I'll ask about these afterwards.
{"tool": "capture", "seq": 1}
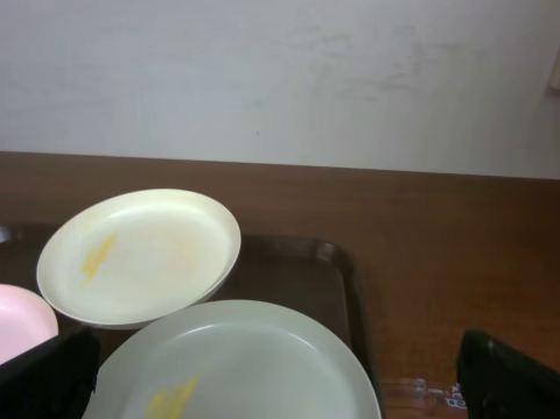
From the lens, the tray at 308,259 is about 0.403 meters away.
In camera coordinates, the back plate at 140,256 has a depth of 0.381 meters.
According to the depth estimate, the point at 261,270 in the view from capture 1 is 0.384 meters from the camera.
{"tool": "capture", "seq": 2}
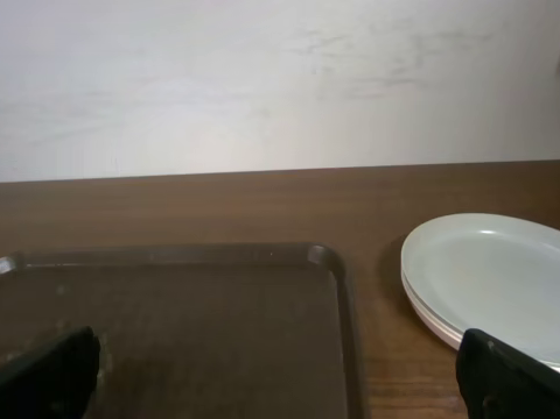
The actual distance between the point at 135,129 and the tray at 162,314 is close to 0.372 meters.
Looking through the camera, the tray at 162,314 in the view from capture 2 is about 0.351 meters away.
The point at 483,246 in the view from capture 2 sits 0.398 meters from the camera.
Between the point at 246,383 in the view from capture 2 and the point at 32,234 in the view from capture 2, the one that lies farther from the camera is the point at 32,234 in the view from capture 2.
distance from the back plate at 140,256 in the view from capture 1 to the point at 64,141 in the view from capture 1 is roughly 0.376 meters
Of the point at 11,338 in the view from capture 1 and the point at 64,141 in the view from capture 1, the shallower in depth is the point at 11,338 in the view from capture 1.
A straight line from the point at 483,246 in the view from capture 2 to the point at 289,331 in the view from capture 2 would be 0.228 meters long.
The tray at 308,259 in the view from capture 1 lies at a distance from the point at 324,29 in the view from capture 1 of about 0.324 meters.
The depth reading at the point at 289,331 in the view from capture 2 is 0.322 meters.
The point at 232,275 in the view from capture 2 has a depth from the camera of 0.396 meters.
